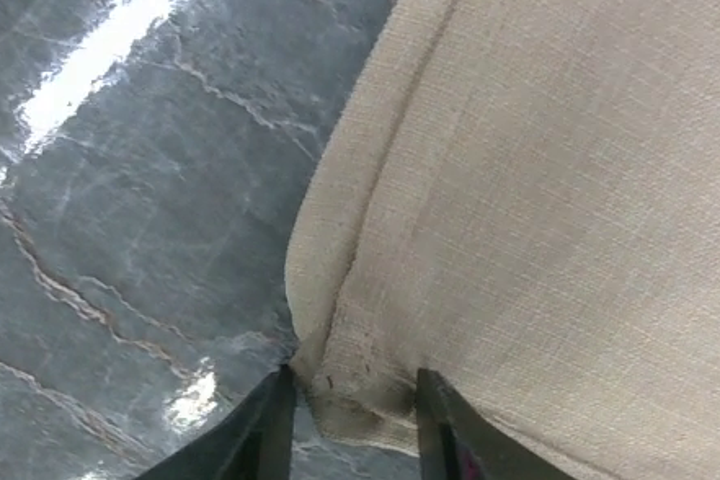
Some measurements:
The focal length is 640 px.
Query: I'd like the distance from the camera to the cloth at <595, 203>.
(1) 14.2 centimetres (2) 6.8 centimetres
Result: 1
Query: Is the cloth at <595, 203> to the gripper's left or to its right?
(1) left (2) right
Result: 2
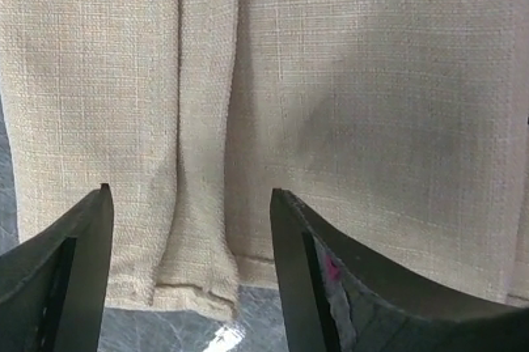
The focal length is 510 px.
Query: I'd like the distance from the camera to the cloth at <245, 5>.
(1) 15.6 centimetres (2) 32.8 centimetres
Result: 1
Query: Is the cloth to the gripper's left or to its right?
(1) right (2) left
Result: 1
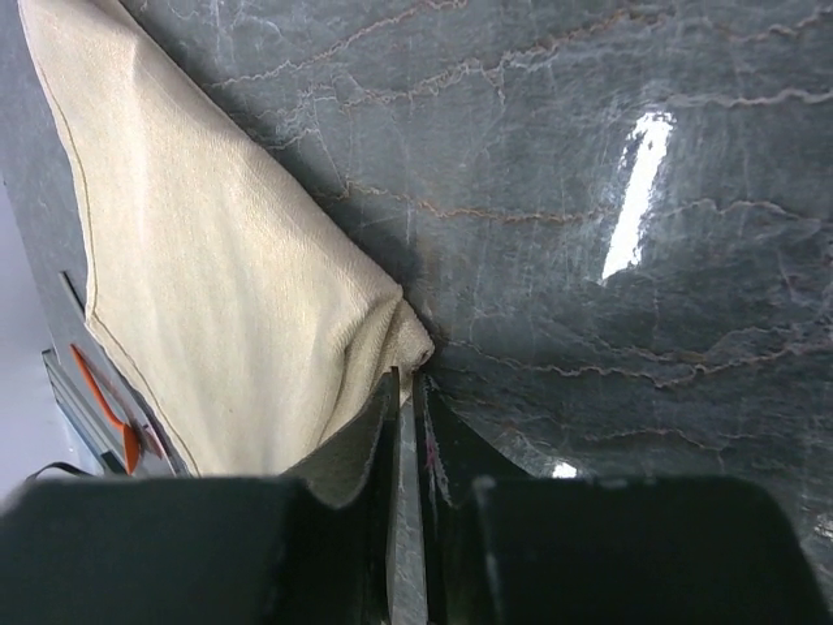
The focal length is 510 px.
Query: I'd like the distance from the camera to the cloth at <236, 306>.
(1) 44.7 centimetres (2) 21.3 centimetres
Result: 2
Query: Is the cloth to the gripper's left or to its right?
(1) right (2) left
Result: 2
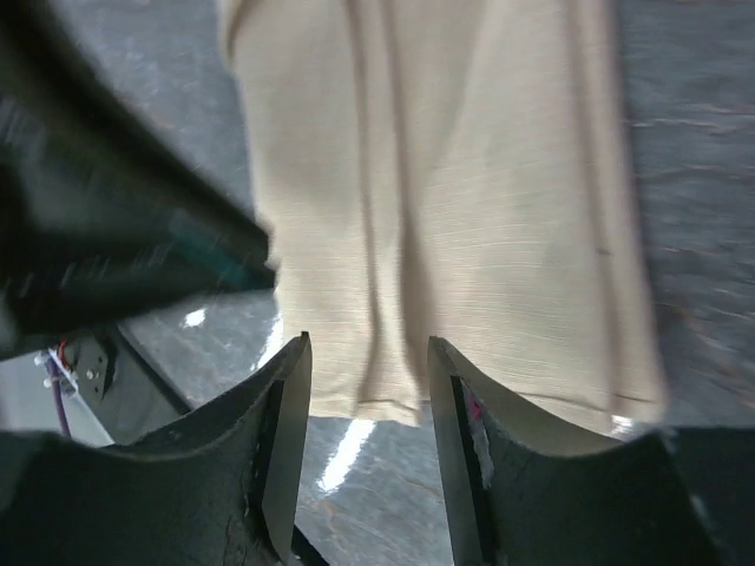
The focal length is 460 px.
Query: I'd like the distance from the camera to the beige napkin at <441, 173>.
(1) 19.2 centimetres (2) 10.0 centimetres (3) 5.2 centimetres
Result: 1
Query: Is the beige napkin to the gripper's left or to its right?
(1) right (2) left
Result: 1
